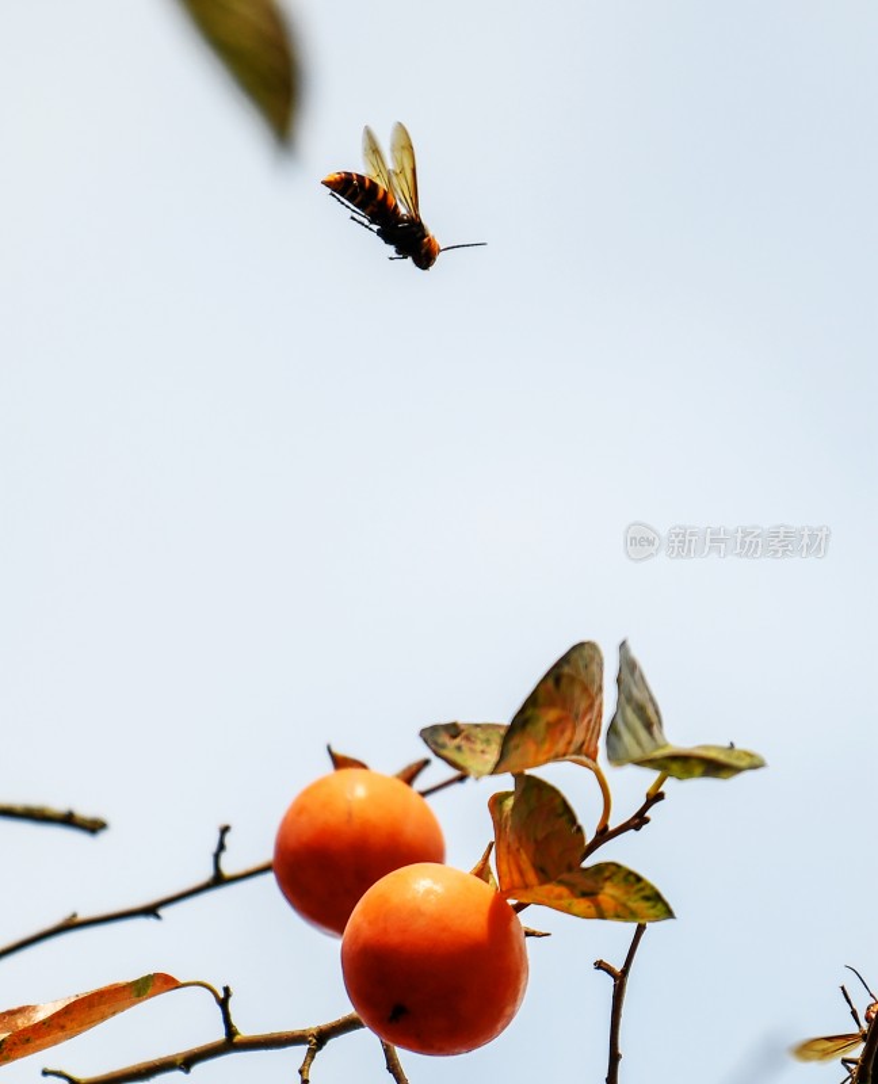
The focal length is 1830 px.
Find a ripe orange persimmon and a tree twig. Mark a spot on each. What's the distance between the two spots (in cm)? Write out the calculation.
Ripe orange persimmon: at (434, 960), depth ≈ 49.9 cm
Tree twig: at (626, 824), depth ≈ 50.4 cm
Gap in the image plane ≈ 6.4 cm
Depth gap = 50.4 - 49.9 = 0.5 cm
Total distance = √(gap in the image plane² + depth gap²) = √(6.4² + 0.5²) = 6.4 cm
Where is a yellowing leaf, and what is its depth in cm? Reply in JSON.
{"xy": [600, 894], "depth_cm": 49.4}
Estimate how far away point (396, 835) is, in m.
0.60
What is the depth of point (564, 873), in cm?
50.0
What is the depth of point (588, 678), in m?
0.49
